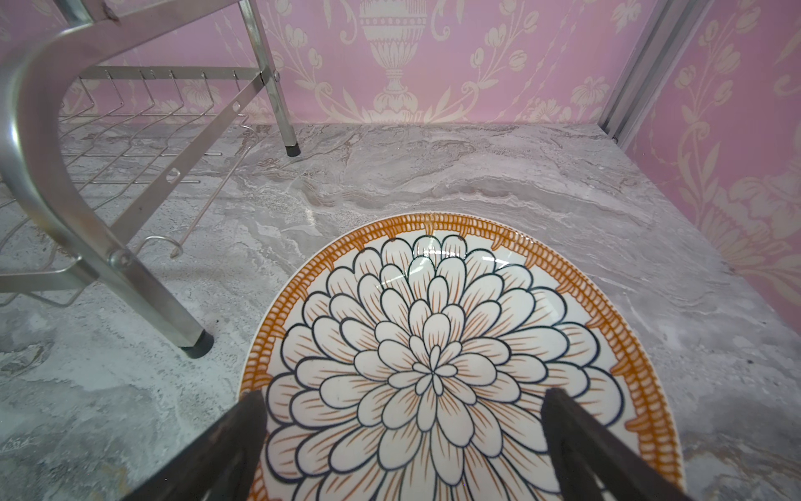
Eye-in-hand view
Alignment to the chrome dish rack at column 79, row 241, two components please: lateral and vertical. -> left by 5.4 inches, then up by 1.4 inches
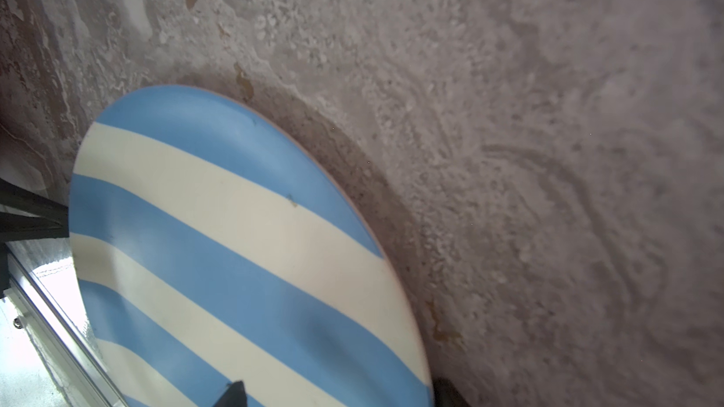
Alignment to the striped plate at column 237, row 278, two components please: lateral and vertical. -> left by 1.6 inches, then up by 0.7 inches
